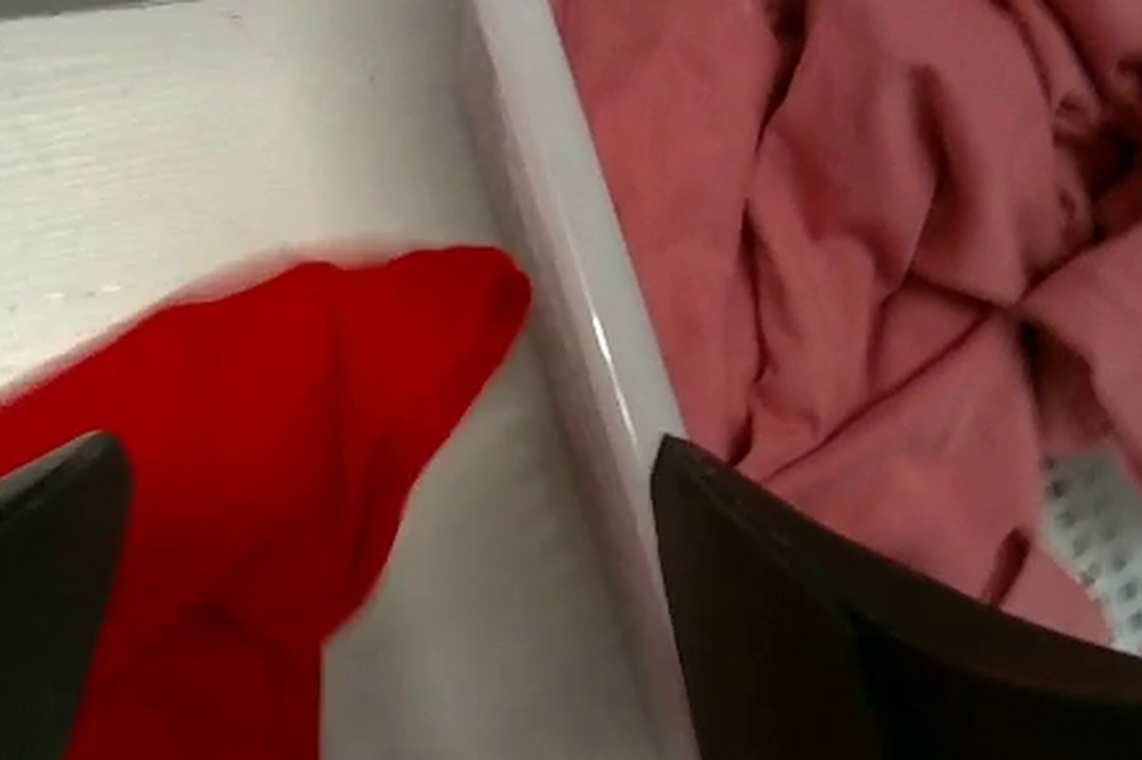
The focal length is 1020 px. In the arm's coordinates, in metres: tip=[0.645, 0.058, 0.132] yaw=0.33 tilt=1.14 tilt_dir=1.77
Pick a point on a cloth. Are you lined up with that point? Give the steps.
Cloth: pixel (282, 409)
Spot straight below the gripper: (290, 511)
Error right in the image ≈ -0.004 m
Error up in the image ≈ 0.023 m
Image right, in the arm's axes = (cos(yaw), sin(yaw)) = (cos(0.33), sin(0.33)) = (0.946, 0.324)
Image up, in the arm's axes = (-sin(yaw), cos(yaw)) = (-0.324, 0.946)
Move = error right · image right + error up · image up = -0.004 · (0.946, 0.324) + 0.023 · (-0.324, 0.946) = (-0.011, 0.020) m
Goal = tip + move = (0.645, 0.058) + (-0.011, 0.020) = (0.634, 0.078) m
Length of the move = √((-0.011)² + 0.020²) = 0.023 m
Lined up (within 0.02 m)? 0.023 ≥ 0.02, so no
